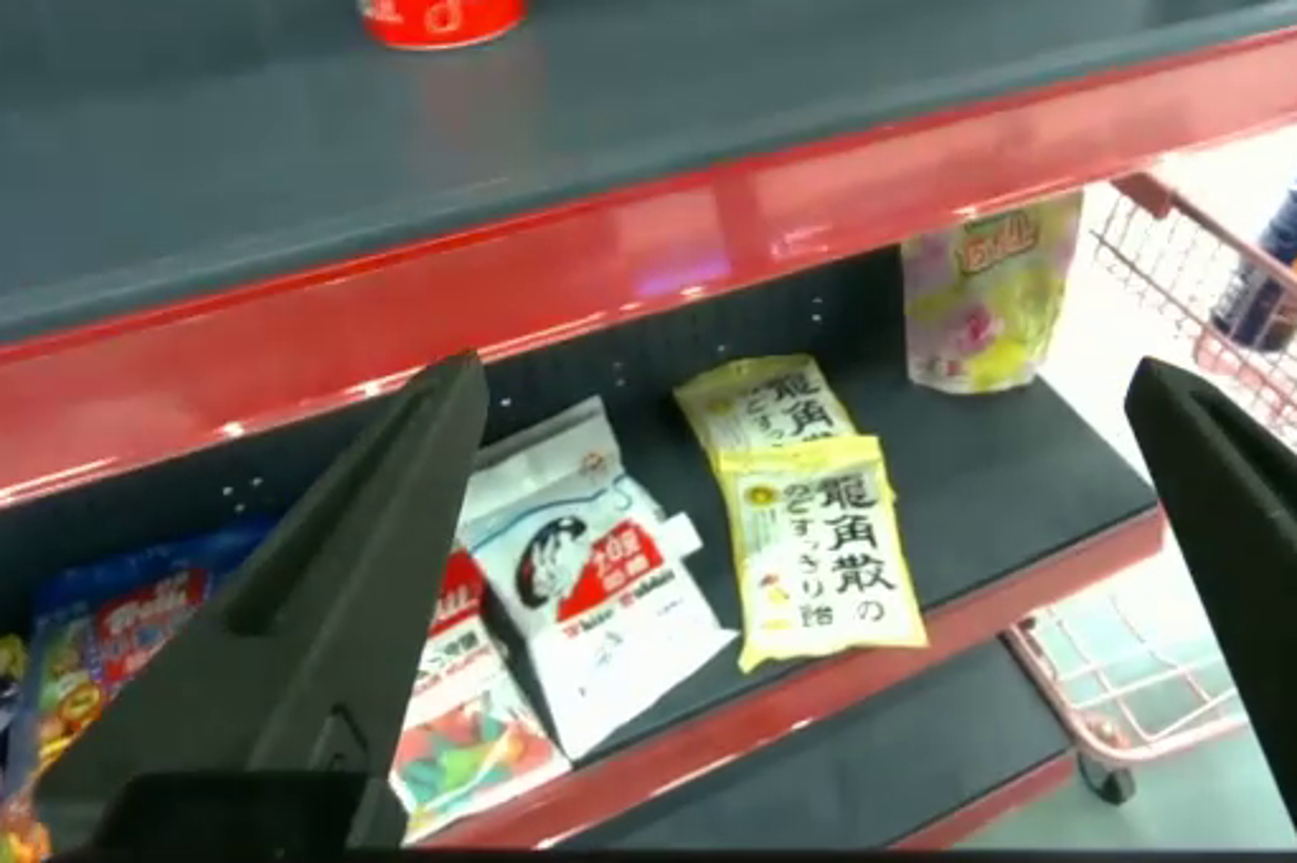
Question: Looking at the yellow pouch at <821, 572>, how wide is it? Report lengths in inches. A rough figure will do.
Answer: 5 inches

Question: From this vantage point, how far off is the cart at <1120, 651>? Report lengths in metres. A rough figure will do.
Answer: 1.11 metres

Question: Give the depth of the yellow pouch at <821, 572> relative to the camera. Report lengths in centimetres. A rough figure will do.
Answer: 61 centimetres

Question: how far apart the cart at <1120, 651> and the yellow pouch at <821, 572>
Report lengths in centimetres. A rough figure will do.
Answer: 70 centimetres

